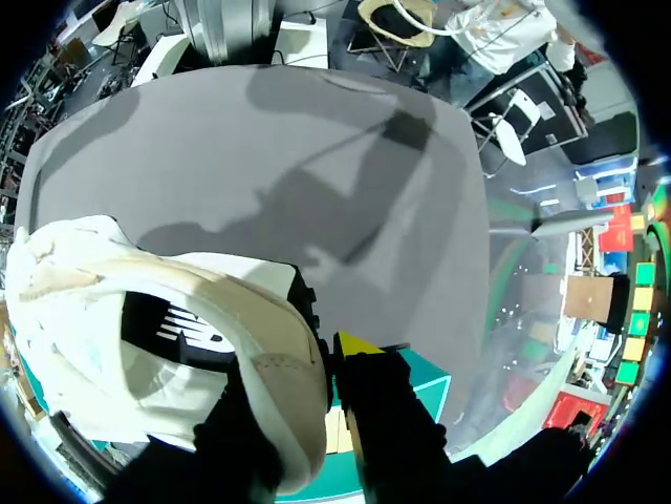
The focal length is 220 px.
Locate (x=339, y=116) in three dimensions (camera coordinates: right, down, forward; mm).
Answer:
(21, -274, 390)

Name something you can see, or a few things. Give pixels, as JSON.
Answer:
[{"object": "sneaker", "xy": [158, 347]}]

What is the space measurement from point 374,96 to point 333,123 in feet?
0.469

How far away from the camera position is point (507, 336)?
160.0 centimetres

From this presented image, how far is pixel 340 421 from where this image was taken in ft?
1.230

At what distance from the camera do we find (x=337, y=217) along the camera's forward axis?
0.387 metres

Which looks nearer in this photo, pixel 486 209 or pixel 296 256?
pixel 296 256

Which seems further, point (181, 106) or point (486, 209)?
point (486, 209)

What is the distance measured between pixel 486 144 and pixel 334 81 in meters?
2.057

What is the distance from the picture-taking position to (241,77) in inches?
13.40

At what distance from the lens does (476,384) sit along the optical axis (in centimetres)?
148.8

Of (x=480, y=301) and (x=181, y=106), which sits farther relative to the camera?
(x=480, y=301)

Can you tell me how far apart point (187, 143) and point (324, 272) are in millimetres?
358

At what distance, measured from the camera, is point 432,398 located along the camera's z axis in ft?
1.030

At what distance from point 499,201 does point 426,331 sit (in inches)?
75.03

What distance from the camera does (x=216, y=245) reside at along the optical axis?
337 mm

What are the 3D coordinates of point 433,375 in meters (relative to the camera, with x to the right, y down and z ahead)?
(0.170, 0.201, 0.291)

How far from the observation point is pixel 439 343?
0.442 metres
